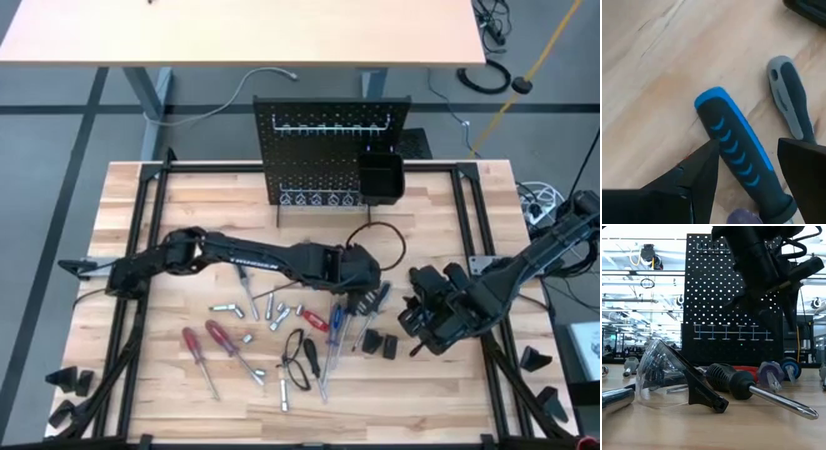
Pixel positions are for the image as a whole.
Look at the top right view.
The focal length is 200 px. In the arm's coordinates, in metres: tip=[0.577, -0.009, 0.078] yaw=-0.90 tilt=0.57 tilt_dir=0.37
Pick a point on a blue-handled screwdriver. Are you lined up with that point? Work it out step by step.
Blue-handled screwdriver: at (738, 149)
Going straight down, the gripper lands at: (733, 150)
Gap right in the picture ≈ 0.004 m
Gap up in the picture ≈ 0.000 m
Picture right, in the arm's axes = (cos(yaw), sin(yaw)) = (cos(-0.90), sin(-0.90)) = (0.622, -0.783)
Picture up, in the arm's axes = (-sin(yaw), cos(yaw)) = (0.783, 0.622)
Move = gap right * picture right + gap up * picture up = 0.004 * (0.622, -0.783) + 0.000 * (0.783, 0.622) = (0.002, -0.003) m
Target = tip + move = (0.577, -0.009) + (0.002, -0.003) = (0.579, -0.012) m
Length of the move = sqrt(0.002^2 + (-0.003)^2) = 0.004 m
Lined up (within 0.02 m)? 0.004 < 0.02, so yes
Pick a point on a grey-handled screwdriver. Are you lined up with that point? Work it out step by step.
Grey-handled screwdriver: at (790, 103)
Going straight down, the gripper lands at: (733, 150)
Gap right in the picture ≈ 0.054 m
Gap up in the picture ≈ 0.041 m
Picture right, in the arm's axes = (cos(yaw), sin(yaw)) = (cos(-0.90), sin(-0.90)) = (0.622, -0.783)
Picture up, in the arm's axes = (-sin(yaw), cos(yaw)) = (0.783, 0.622)
Move = gap right * picture right + gap up * picture up = 0.054 * (0.622, -0.783) + 0.041 * (0.783, 0.622) = (0.066, -0.017) m
Target = tip + move = (0.577, -0.009) + (0.066, -0.017) = (0.643, -0.026) m
Length of the move = sqrt(0.066^2 + (-0.017)^2) = 0.068 m
Lined up (within 0.02 m)? 0.068 >= 0.02, so no
